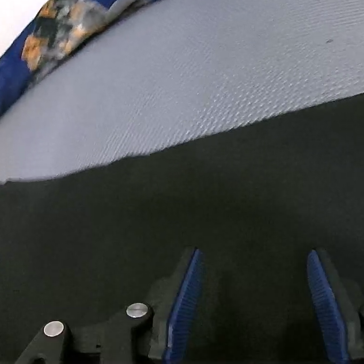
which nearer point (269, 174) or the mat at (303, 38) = point (269, 174)
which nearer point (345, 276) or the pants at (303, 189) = point (345, 276)
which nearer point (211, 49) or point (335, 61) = point (335, 61)
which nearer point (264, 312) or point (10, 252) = point (264, 312)
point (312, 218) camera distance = 13 centimetres
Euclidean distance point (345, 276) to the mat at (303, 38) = 18 centimetres
